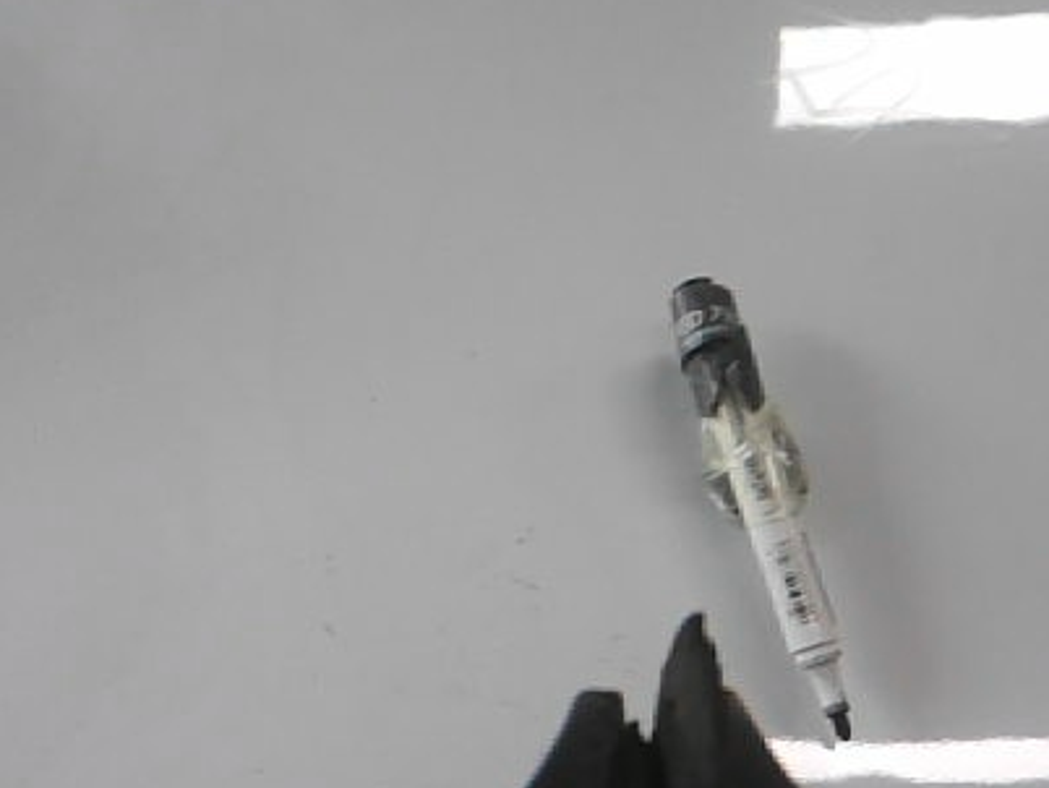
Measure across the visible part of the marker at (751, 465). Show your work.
Actual size ≈ 12.1 cm
Opposite edges: (676, 290), (842, 676)
Apparent size = sqrt((842 - 676)^2 + (676 - 290)^2) = 420 px
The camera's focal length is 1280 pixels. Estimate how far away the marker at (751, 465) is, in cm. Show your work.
Distance from the camera = focal length * actual size / apparent size = 1280 * 12.1 / 420 = 36.9 cm
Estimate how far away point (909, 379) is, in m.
0.394
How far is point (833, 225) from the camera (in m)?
0.407
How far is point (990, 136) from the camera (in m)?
0.413
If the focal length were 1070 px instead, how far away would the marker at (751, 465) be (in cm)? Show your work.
Distance from the camera = focal length * actual size / apparent size = 1070 * 12.1 / 420 = 30.8 cm
